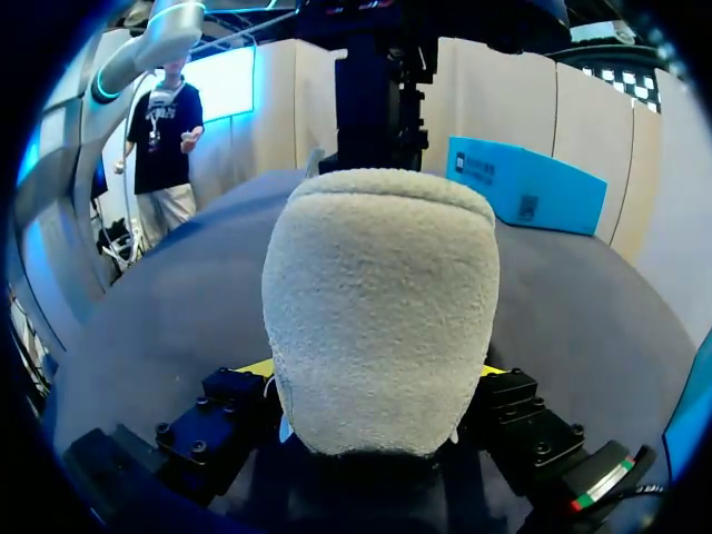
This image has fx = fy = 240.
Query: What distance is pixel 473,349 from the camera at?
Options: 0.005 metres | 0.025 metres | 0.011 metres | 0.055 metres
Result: 0.055 metres
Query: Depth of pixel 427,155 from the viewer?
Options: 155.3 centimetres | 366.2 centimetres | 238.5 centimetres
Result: 155.3 centimetres
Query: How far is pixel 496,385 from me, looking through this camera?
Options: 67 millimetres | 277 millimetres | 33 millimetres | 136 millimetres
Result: 67 millimetres
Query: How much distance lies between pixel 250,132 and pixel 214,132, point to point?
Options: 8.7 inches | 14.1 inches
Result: 14.1 inches
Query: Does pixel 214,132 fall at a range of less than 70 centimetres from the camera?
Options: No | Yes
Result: No
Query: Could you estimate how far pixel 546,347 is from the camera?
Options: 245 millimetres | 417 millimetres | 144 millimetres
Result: 144 millimetres
